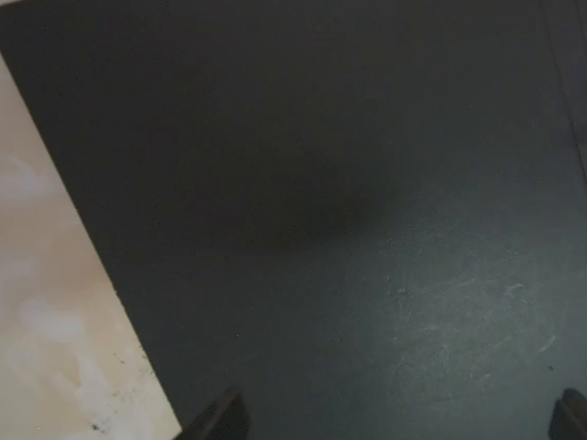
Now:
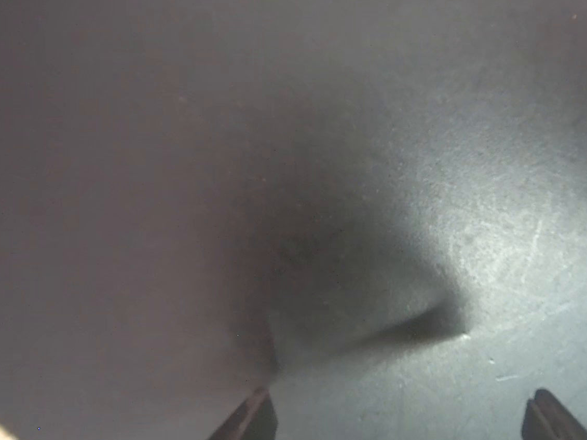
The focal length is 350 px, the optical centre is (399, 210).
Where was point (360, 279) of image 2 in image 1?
[348, 262]
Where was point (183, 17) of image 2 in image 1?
[268, 120]
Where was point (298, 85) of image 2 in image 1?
[320, 153]
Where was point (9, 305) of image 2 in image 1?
[159, 261]
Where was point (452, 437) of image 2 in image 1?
[406, 384]
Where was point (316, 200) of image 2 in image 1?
[325, 213]
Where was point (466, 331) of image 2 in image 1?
[414, 304]
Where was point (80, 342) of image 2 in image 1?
[190, 286]
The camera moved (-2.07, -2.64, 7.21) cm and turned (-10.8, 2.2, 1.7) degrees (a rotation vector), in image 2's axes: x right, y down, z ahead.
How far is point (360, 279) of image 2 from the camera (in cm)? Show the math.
In image 1: (348, 262)
Lens distortion: small
Corrected for the turn = (348, 262) rotated by (10.8, -2.2, -1.7) degrees = (335, 197)
Shift in y = 197 − 279 = -82 px
Pixels from centre = 197 − 210 = -13 px
Depth = (focal length × move down − pixels from centre × move ahead) ÷ shift = (350 × (-2.64) − (-13) × 7.21) ÷ (-82) = (-924 − (-93.73)) ÷ (-82) = -830.27 ÷ (-82) = 10.1 cm
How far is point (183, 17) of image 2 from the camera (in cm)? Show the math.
In image 1: (268, 120)
Lens distortion: small, but non-square pixels can throw off triangulation
Estimated depth ≈ 7.7 cm
